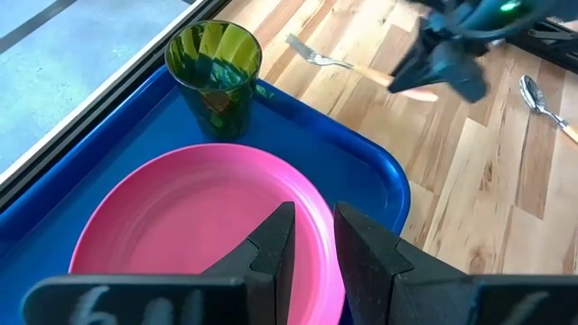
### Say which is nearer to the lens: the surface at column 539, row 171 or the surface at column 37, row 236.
The surface at column 37, row 236

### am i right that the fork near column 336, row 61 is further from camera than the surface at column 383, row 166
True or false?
True

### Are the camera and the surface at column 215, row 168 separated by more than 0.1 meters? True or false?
True

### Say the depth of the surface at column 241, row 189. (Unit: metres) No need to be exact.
About 0.33 meters

